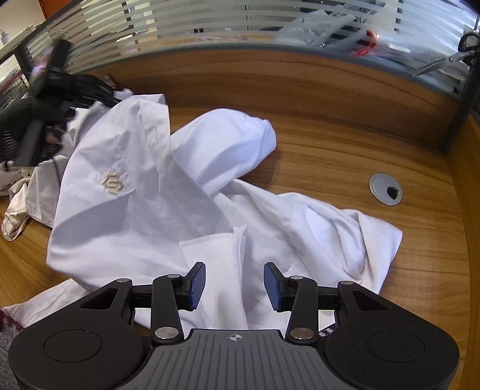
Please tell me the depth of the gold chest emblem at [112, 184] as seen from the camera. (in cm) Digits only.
20.6
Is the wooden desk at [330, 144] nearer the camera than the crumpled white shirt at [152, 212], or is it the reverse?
crumpled white shirt
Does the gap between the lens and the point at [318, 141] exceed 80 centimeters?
no
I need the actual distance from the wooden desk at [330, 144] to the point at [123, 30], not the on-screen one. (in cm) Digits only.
48.9
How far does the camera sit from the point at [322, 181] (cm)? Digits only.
33.4
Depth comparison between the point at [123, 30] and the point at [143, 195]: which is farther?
point at [123, 30]
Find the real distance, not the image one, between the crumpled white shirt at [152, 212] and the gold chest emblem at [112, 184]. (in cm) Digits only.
5.1
